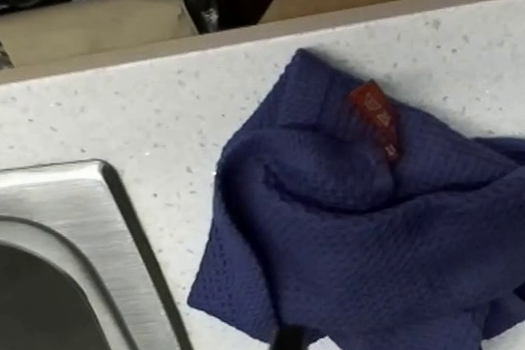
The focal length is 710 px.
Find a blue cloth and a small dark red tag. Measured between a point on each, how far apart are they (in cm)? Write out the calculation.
Blue cloth: pixel (374, 250), depth ≈ 31.1 cm
Small dark red tag: pixel (374, 108), depth ≈ 30.7 cm
Difference across the image ≈ 6.2 cm
Depth difference = 31.1 − 30.7 = 0.4 cm
Total distance = √(difference across the image² + depth difference²) = √(6.2² + 0.4²) = 6.2 cm
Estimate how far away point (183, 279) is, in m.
0.388
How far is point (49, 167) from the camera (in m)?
0.352
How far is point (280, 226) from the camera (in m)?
0.317
